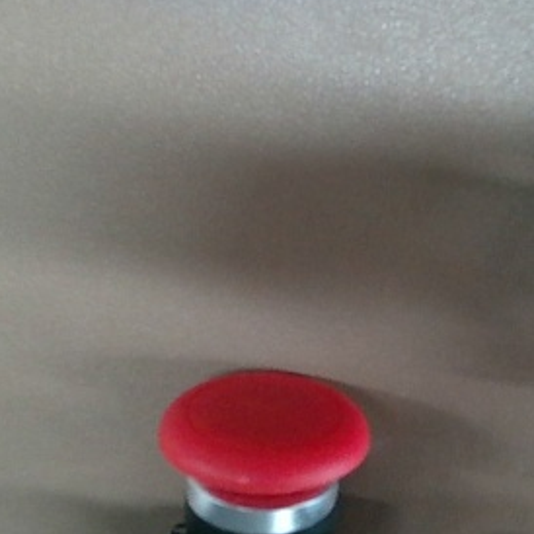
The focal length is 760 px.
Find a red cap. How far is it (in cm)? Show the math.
Location: (264, 439)
Edge pixels: (160, 439), (369, 439)
Span in the image = 369 - 160 = 209 px
True span: about 3.8 cm
Depth = focal length * true span / span in the image = 760 * 3.8 / 209 = 13.8 cm
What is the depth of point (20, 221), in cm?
15.5
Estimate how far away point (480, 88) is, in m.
0.14
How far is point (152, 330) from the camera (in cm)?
15.9
